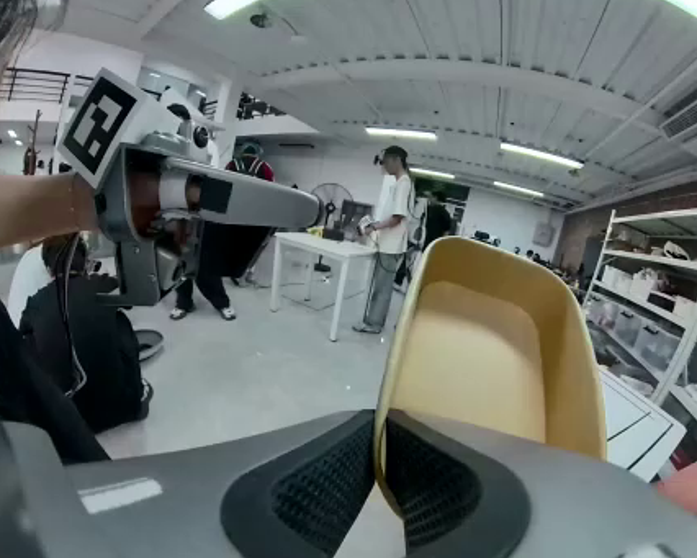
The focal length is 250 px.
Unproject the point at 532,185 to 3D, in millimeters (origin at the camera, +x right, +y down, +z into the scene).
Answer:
(3971, -2098, 4355)

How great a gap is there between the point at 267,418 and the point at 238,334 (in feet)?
2.961

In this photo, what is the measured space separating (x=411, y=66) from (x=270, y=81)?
2201 millimetres

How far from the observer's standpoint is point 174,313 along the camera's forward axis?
1977 millimetres

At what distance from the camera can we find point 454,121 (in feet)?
11.226

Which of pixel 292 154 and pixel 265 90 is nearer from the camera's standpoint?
pixel 265 90

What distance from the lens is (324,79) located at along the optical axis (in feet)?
9.273

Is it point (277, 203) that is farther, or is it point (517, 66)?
point (517, 66)

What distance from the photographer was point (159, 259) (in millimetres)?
155

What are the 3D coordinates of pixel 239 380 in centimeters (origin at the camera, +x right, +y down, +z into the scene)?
(-70.1, 63.4, 147.3)

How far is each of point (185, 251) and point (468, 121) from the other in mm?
4414

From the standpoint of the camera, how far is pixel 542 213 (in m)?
4.414

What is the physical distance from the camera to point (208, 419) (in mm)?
1139

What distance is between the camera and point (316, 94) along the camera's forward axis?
3.536 m

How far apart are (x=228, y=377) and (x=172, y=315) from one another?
37.54 inches

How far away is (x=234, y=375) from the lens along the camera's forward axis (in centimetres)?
150.6

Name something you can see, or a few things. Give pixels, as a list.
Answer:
- container [490,349]

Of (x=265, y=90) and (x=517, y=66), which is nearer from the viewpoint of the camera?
(x=517, y=66)
